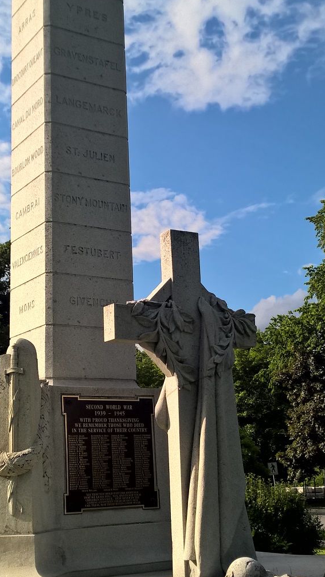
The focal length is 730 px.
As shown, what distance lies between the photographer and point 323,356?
3406 centimetres

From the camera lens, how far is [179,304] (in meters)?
7.71

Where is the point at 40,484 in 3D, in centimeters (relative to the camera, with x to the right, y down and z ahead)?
(-152, 246, 907)

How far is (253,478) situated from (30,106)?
779 centimetres

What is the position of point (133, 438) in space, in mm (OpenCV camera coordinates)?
(-406, 2101, 10072)

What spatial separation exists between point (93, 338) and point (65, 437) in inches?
73.6

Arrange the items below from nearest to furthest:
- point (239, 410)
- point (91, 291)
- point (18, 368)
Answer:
point (18, 368) < point (91, 291) < point (239, 410)

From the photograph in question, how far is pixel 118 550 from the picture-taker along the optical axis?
954 centimetres

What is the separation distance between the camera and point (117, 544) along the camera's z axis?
957 centimetres

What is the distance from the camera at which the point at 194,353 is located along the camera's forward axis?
7529 mm

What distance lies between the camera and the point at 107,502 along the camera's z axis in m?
9.67

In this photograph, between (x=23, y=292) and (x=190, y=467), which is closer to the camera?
(x=190, y=467)

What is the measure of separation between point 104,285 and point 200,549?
5206 mm

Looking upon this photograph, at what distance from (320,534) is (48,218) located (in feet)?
24.3

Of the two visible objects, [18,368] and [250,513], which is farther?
[250,513]

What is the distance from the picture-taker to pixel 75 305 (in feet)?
36.0

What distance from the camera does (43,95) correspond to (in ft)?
38.6

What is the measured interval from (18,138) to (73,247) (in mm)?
2447

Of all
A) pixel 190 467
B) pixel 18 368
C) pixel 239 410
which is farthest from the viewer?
pixel 239 410

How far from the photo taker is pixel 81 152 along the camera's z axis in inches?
461

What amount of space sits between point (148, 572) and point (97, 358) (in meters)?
3.16

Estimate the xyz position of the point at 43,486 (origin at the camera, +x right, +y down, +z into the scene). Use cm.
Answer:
(-150, 250, 915)

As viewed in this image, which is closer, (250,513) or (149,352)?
(149,352)
